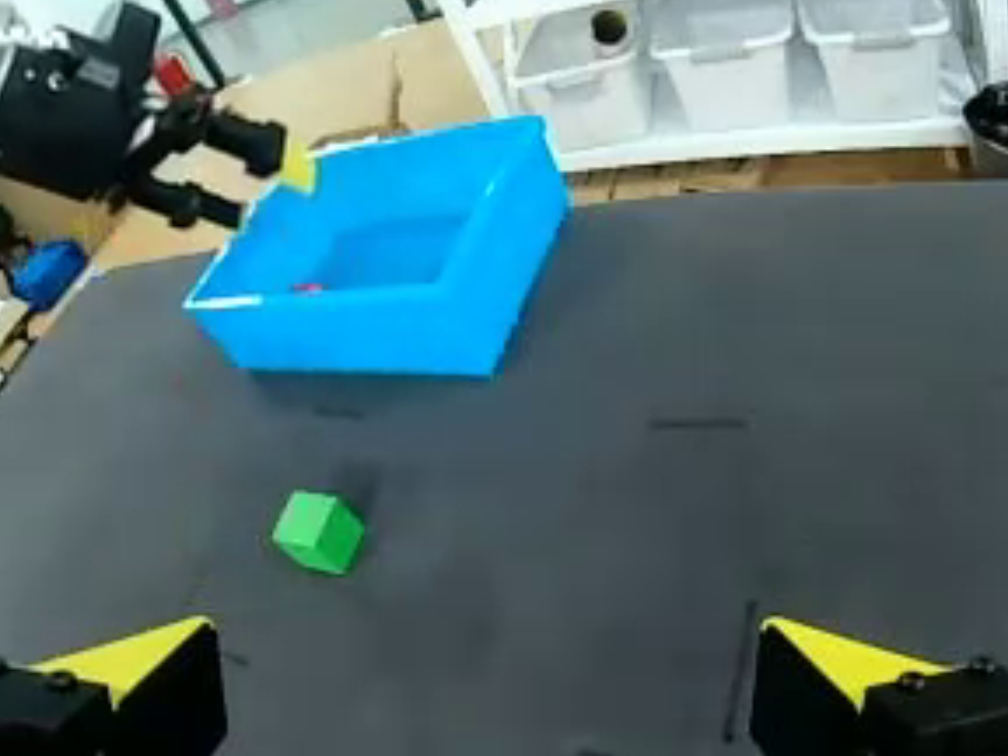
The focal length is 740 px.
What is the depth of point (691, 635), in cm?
27.3
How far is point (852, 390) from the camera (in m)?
0.319
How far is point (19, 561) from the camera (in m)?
0.479
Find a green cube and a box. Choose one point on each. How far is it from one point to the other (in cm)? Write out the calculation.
Green cube: pixel (320, 533), depth ≈ 34.7 cm
Box: pixel (393, 250), depth ≈ 54.9 cm
Gap in the image plane ≈ 17.1 cm
Depth gap = 54.9 − 34.7 = 20.2 cm
Distance = √(gap in the image plane² + depth gap²) = √(17.1² + 20.2²) = 26.5 cm
